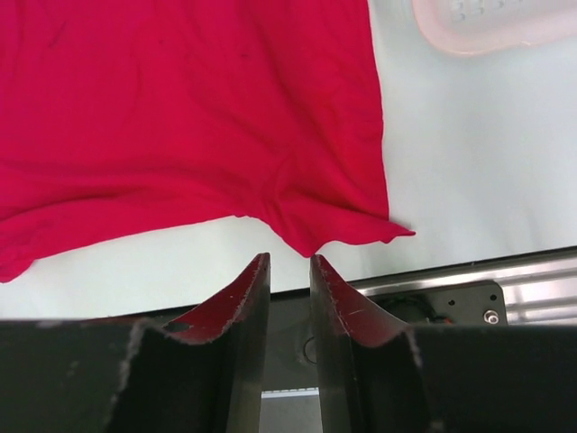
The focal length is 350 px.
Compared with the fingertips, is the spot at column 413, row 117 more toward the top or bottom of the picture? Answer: top
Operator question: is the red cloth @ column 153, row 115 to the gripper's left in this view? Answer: yes
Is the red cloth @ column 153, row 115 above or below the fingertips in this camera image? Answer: above
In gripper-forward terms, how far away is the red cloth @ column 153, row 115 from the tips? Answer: 10.3 inches
